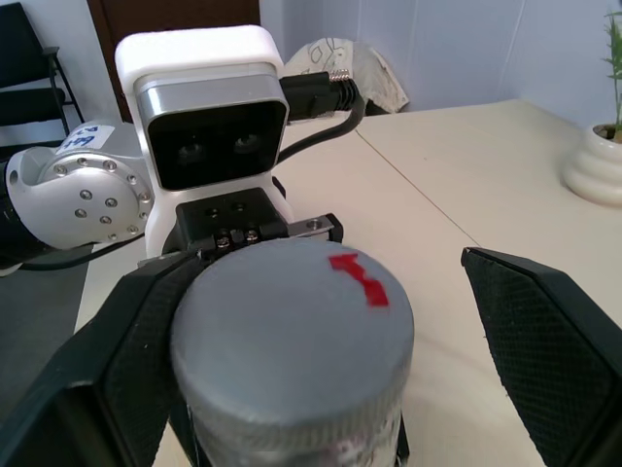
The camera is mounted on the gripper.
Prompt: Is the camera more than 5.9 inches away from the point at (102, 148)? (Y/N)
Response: Y

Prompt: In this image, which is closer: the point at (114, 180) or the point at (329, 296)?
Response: The point at (329, 296)

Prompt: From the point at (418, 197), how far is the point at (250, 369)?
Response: 17.8 inches

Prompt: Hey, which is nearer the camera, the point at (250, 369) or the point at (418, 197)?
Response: The point at (250, 369)

